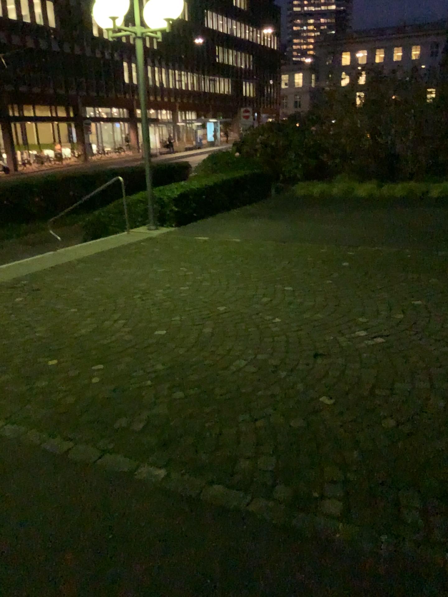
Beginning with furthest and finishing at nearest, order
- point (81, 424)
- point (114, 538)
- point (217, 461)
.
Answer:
point (81, 424), point (217, 461), point (114, 538)

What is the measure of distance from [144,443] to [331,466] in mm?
966

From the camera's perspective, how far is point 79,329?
4312 millimetres

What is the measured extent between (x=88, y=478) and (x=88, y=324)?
220 centimetres

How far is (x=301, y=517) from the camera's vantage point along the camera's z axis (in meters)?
2.07

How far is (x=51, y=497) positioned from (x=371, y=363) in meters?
2.18

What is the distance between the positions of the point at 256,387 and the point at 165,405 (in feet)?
1.94

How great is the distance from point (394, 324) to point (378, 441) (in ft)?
5.68

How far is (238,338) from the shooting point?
13.0 feet

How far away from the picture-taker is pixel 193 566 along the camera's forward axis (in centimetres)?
184

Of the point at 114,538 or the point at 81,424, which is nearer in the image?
the point at 114,538

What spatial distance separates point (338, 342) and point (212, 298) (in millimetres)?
1561

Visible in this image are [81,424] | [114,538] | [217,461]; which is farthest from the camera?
[81,424]

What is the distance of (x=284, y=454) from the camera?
8.16ft

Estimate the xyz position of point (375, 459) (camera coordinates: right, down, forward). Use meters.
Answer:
(0.74, 0.81, 2.42)

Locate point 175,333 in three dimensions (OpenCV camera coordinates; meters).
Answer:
(-0.40, 0.34, 4.11)

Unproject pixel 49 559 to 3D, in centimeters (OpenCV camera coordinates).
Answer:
(-67, 103, 191)

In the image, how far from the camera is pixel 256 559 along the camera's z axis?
187 cm

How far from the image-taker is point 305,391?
121 inches

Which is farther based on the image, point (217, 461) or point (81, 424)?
point (81, 424)

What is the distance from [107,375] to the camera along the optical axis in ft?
11.2

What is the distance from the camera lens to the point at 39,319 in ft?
15.1
